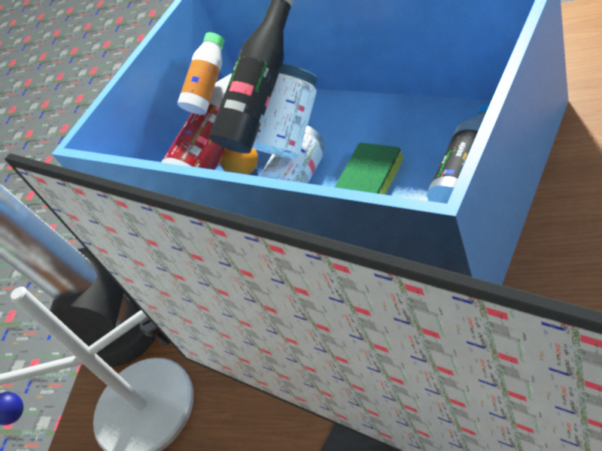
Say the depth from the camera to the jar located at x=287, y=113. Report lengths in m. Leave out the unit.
1.016
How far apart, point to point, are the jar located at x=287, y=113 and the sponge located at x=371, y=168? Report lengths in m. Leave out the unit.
0.156
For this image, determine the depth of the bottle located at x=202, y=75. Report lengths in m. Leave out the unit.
1.082
